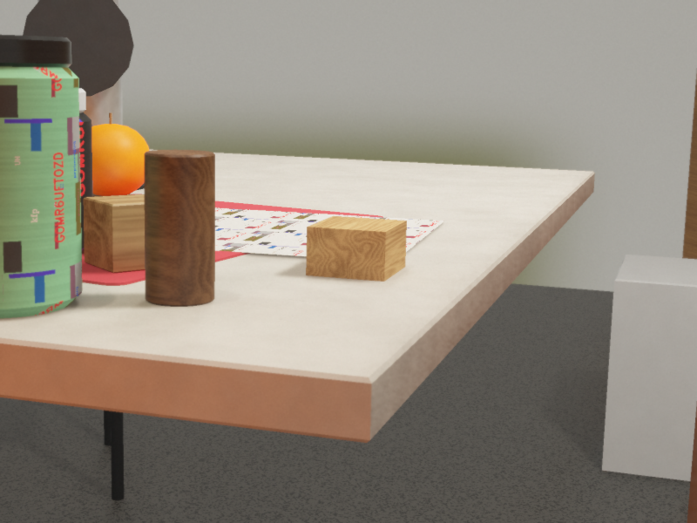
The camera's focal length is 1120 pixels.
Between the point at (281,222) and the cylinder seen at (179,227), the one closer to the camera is the cylinder seen at (179,227).
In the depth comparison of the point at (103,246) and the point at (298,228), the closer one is the point at (103,246).
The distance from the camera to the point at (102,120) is 109.3cm.
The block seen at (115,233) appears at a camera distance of 66.2cm.
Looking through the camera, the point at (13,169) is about 53.7cm away.
